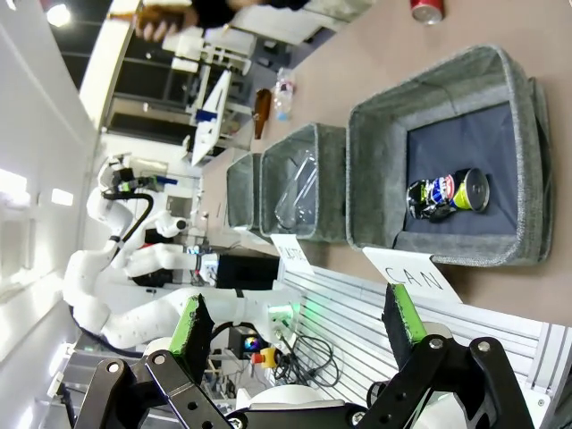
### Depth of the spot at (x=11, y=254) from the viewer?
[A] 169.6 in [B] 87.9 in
B

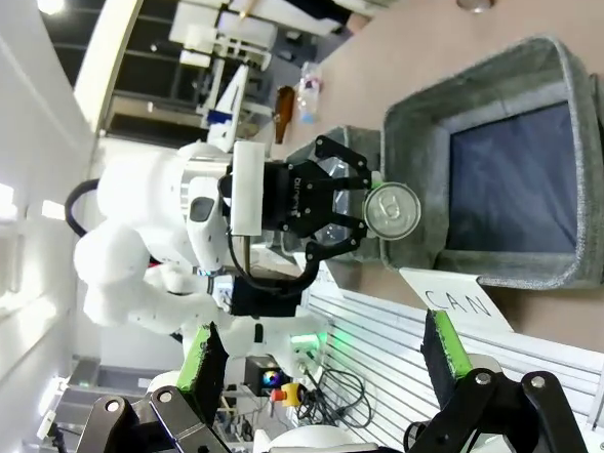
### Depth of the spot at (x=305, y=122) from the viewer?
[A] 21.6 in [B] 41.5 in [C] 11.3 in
B

